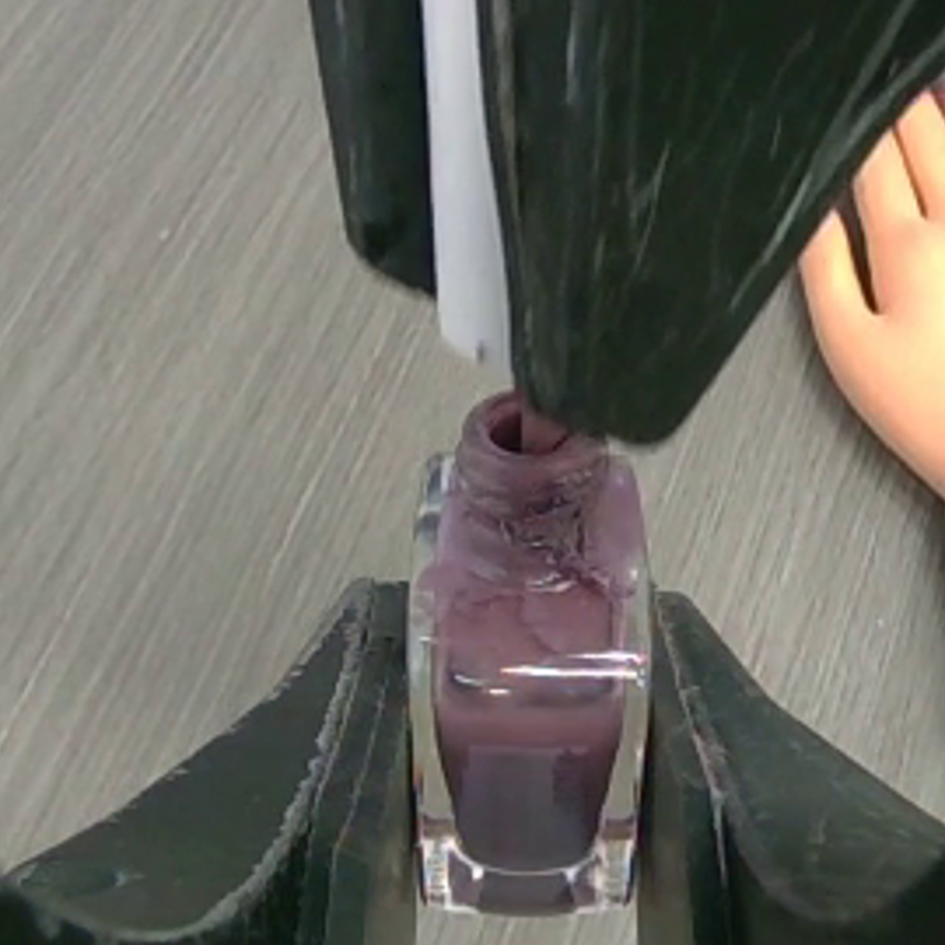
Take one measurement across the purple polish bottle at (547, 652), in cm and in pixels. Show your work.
Real span ≈ 1.9 cm
Opposite edges: (411, 652), (649, 652)
Span in the image = 649 - 411 = 238 px
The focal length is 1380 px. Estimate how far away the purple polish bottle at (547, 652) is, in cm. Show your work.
Distance = focal length × real span / span in the image = 1380 × 1.9 / 238 = 11.0 cm
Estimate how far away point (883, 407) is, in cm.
40.7
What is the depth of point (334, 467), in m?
0.424
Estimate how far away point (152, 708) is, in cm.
39.0
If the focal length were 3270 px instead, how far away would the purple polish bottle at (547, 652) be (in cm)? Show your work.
Distance = focal length × real span / span in the image = 3270 × 1.9 / 238 = 26.1 cm
